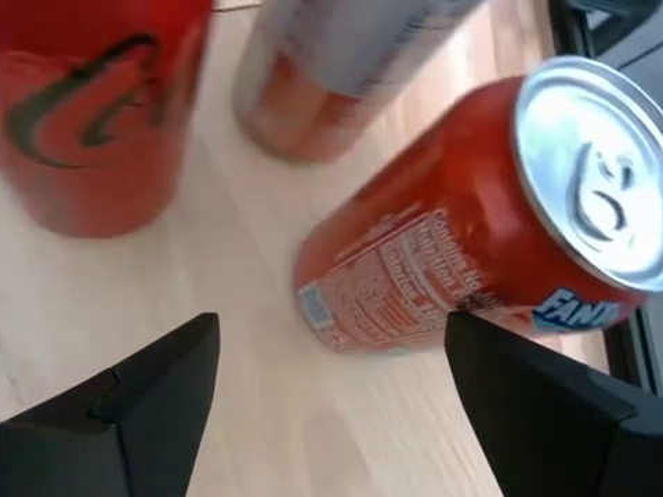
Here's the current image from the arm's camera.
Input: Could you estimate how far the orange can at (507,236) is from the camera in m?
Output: 0.098
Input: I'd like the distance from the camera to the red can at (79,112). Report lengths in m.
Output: 0.087
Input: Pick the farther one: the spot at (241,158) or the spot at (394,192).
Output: spot at (241,158)
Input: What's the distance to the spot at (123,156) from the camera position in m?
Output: 0.110
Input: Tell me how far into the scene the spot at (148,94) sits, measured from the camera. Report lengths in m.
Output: 0.091
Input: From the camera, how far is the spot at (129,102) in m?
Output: 0.090
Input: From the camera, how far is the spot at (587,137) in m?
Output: 0.102
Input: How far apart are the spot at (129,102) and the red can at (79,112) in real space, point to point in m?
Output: 0.010
